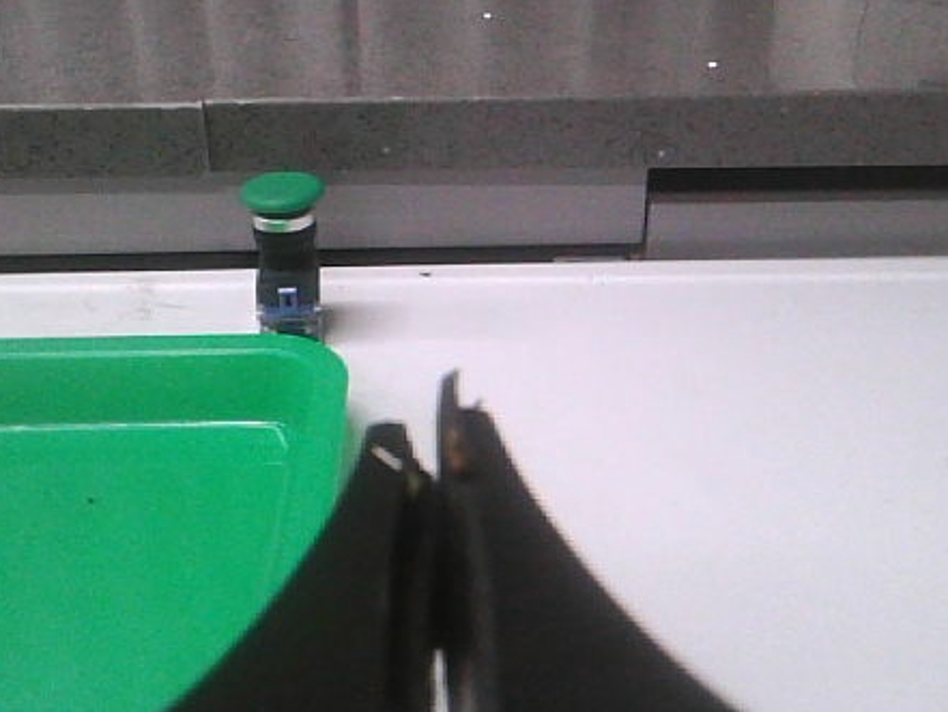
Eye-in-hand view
Input: lateral offset of the green button at pixel (286, 192) from the gripper fingers?
Output: Left by 2.4 inches
Input: How far past the fingertips, in the pointing direction, is the green button at pixel (286, 192)?
Output: 13.6 inches
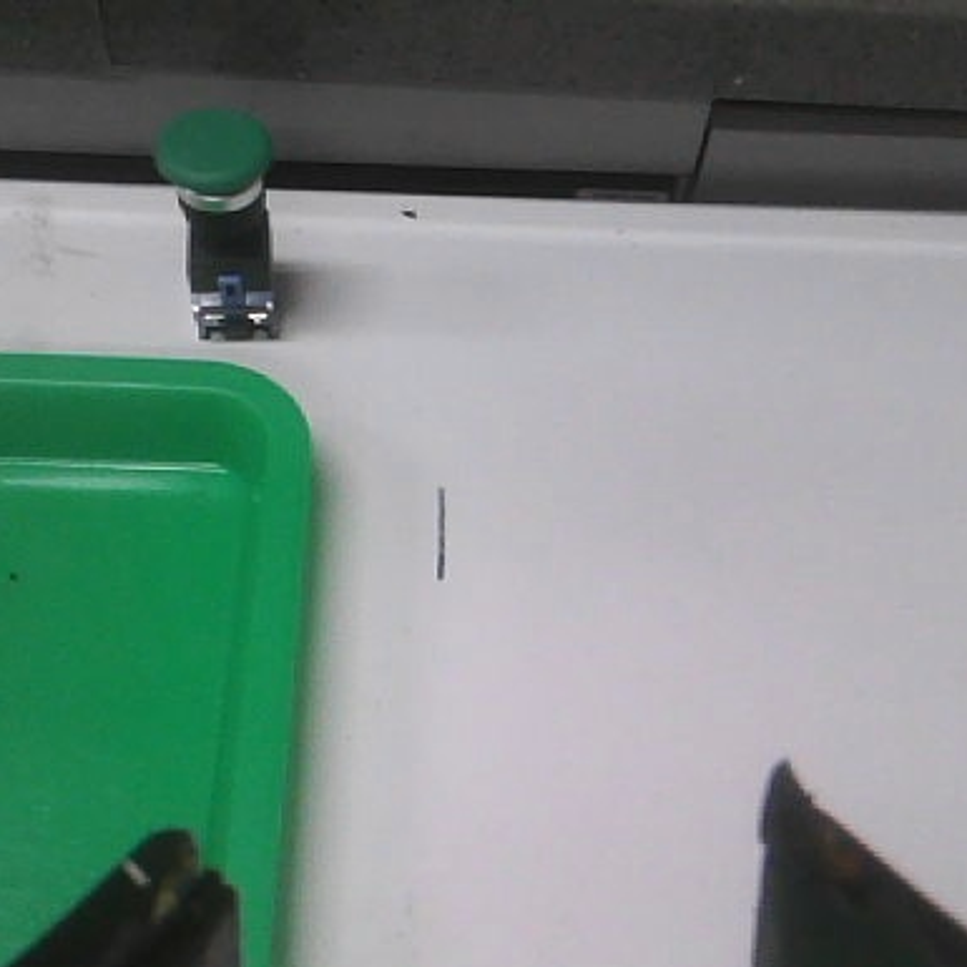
Input: lateral offset of the green button at pixel (212, 151) from the gripper fingers?
Output: Left by 3.5 inches
Input: How far past the fingertips, in the pointing direction, is the green button at pixel (212, 151)?
Output: 12.9 inches
